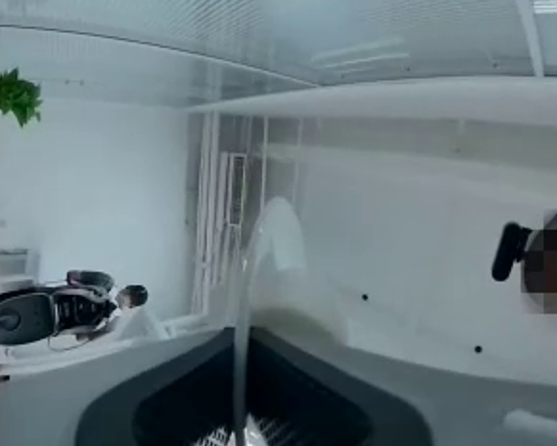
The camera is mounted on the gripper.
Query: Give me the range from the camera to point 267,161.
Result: 384.5 cm
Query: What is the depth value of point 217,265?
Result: 406.5 cm
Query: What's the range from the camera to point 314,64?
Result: 124.0 cm
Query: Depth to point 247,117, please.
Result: 384.2 cm
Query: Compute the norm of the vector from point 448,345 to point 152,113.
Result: 413.8 cm
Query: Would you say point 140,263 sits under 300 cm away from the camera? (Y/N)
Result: N
